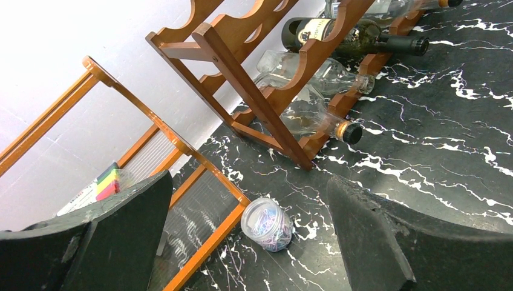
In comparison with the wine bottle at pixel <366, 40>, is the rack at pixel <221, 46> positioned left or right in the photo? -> left
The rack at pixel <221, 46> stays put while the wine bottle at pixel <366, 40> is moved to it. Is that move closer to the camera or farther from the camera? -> closer
